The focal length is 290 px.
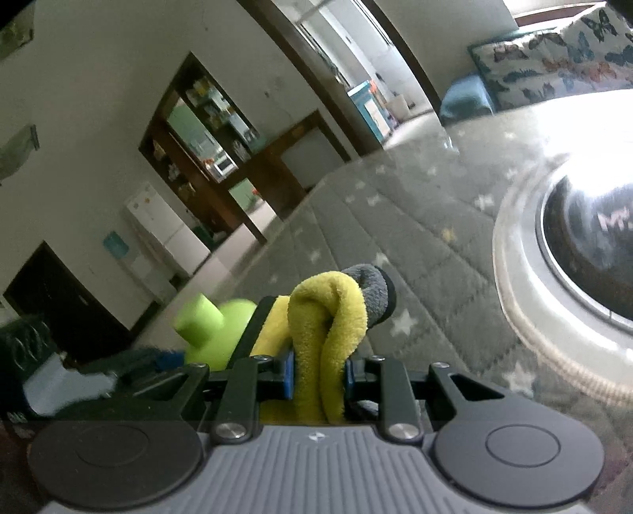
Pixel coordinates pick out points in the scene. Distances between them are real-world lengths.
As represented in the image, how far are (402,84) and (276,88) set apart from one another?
7.554ft

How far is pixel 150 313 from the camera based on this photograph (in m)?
3.735

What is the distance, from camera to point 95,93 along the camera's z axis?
2.290 metres

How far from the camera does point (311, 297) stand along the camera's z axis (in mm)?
122

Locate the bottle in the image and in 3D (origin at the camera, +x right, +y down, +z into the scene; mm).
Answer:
[214, 332], at (-62, 35, 168)

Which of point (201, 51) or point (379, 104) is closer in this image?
point (201, 51)

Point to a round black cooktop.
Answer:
[586,257]

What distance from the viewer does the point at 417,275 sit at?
25.6cm

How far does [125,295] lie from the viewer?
3519mm

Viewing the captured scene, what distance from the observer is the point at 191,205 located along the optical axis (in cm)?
406.9

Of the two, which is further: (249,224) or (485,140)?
(249,224)

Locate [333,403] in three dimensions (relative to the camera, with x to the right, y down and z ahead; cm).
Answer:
(0.6, 4.8, 10.2)

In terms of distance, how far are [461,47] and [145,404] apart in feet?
6.846

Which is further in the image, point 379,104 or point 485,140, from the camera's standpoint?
point 379,104

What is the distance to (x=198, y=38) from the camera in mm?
1930

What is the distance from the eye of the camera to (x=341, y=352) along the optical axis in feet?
0.345

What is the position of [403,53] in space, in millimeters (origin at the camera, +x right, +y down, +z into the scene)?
(583, -1475, 1494)

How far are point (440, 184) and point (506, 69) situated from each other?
147.0 cm

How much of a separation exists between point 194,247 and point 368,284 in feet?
13.386
